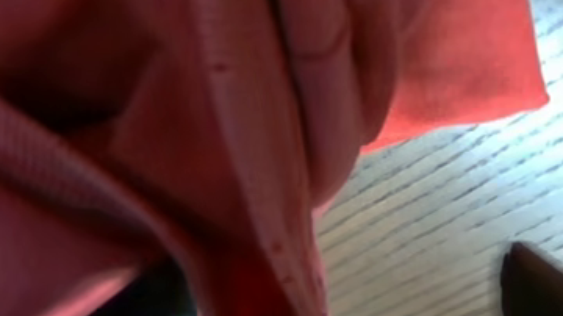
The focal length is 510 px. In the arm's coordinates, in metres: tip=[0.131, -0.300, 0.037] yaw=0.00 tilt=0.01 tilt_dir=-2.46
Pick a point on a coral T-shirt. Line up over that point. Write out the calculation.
Coral T-shirt: at (82, 43)
Where the gripper would land: (349, 130)
Gap right in the picture ≈ -0.046 m
Gap up in the picture ≈ 0.040 m
Picture right, in the arm's axes = (cos(yaw), sin(yaw)) = (cos(0.00), sin(0.00)) = (1.000, 0.000)
Picture up, in the arm's axes = (-sin(yaw), cos(yaw)) = (0.000, 1.000)
Move = gap right · picture right + gap up · picture up = -0.046 · (1.000, 0.000) + 0.040 · (0.000, 1.000) = (-0.046, 0.040) m
Goal = tip + move = (0.131, -0.300) + (-0.046, 0.040) = (0.085, -0.260) m
Length of the move = √((-0.046)² + 0.040²) = 0.061 m
Lined up before moving (within 0.02 m)? 0.061 ≥ 0.02, so no
